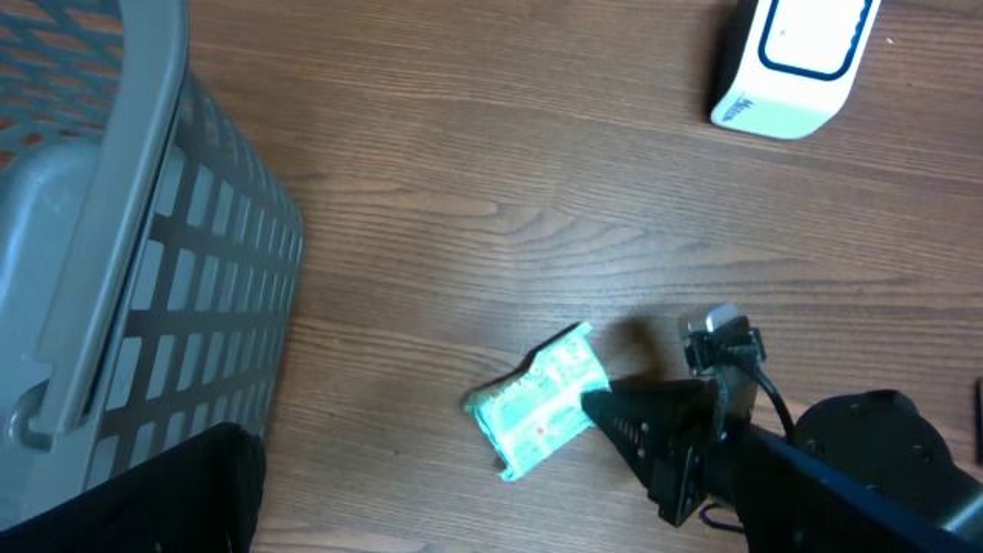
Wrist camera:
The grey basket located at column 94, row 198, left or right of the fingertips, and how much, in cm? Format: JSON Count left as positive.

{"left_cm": 10.9}

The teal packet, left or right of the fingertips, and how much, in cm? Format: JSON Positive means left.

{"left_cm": -2.5}

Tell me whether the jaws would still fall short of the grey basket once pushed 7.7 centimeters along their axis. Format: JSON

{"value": false}

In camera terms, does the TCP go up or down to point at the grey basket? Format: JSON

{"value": "up"}

